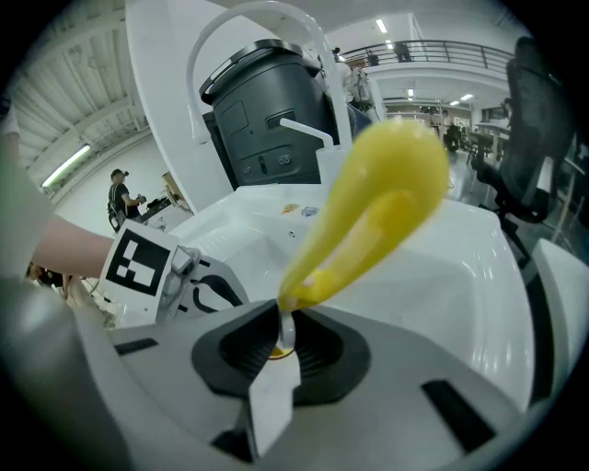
<question>Give me the depth of point (318, 150).</question>
<answer>Approximately 0.173 m.</answer>
<question>depth of point (240, 310)</question>
<answer>Approximately 0.082 m.</answer>
<question>Between point (324, 172) and point (318, 150), what's the distance?</question>
<answer>Approximately 0.033 m.</answer>
<question>Guess how far point (214, 266) is from the lens.</question>
<answer>Approximately 0.185 m.</answer>
